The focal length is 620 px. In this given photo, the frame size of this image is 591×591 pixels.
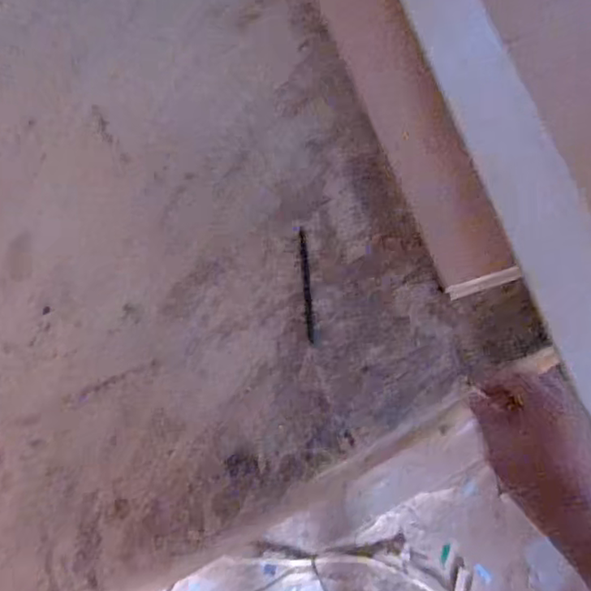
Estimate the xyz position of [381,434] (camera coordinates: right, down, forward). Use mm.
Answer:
(90, 145, 649)

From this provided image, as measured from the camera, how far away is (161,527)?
62.5cm

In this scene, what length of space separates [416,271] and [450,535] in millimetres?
901

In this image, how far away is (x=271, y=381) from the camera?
669mm

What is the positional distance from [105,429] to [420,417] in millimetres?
335

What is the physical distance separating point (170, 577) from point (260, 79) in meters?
0.622

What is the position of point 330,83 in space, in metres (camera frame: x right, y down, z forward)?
(0.045, -0.280, 0.815)

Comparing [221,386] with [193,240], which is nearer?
[221,386]

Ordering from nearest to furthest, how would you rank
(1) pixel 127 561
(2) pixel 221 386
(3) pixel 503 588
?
1. (1) pixel 127 561
2. (2) pixel 221 386
3. (3) pixel 503 588

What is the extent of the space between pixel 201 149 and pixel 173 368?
300 mm

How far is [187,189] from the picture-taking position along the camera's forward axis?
794 millimetres

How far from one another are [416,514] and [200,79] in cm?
103.4

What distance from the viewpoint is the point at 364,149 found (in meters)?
0.768

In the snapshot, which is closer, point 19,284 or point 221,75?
point 19,284

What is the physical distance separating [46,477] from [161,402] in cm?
13.5

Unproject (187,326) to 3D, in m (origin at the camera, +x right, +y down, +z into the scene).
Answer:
(-0.122, 0.035, 0.706)

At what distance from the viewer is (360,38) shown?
81.9 cm

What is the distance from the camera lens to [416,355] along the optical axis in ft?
2.234

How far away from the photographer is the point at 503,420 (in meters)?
0.524

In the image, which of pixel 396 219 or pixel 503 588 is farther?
pixel 503 588

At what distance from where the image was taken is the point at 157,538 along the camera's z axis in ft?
2.035

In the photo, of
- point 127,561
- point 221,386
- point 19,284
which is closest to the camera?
point 127,561

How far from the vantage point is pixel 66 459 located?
2.139ft
